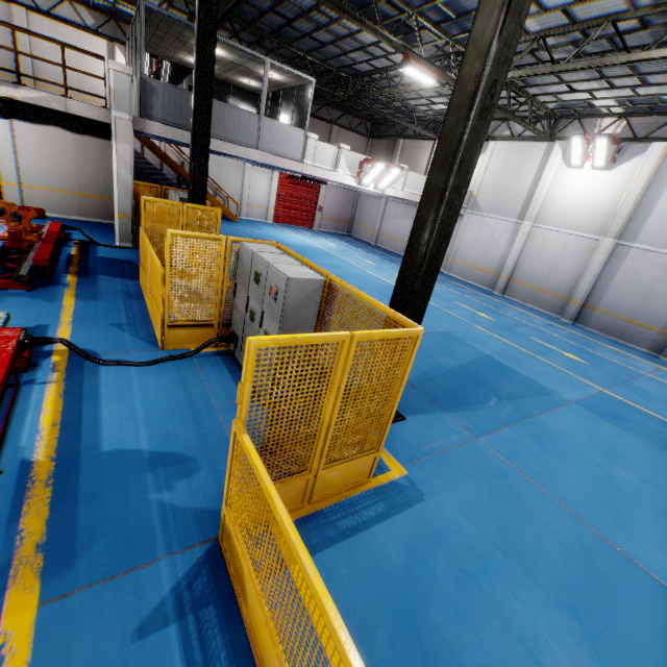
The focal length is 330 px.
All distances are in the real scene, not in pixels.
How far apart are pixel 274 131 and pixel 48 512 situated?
14.0m

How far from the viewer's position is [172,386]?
213 inches

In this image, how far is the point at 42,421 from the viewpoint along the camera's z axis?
4.20 m

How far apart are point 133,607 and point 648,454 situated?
29.1 ft

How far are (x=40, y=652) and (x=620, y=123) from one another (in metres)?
22.4

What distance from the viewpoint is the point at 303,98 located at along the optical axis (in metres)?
22.0

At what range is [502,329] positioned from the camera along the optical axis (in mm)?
12773

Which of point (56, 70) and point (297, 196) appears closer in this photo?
point (56, 70)

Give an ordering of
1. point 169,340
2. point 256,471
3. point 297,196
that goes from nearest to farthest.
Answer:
point 256,471, point 169,340, point 297,196

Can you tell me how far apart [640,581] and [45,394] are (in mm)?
7977

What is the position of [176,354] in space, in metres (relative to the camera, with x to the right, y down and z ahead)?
(-2.88, 0.39, 6.11)

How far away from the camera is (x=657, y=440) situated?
24.0 feet

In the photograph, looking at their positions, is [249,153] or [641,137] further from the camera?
[641,137]

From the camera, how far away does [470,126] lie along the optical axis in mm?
4062

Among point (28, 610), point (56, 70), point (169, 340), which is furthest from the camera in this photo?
point (56, 70)

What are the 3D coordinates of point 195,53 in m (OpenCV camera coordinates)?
(-3.47, -7.03, 8.38)

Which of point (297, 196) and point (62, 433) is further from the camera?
point (297, 196)

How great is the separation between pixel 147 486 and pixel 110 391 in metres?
1.96

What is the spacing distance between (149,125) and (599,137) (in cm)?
1795

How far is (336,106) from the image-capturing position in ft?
82.4

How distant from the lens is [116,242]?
11859 mm

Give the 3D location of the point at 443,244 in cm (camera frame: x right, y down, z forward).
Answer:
(156, -126, 473)

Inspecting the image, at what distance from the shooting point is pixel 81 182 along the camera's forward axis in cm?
1361
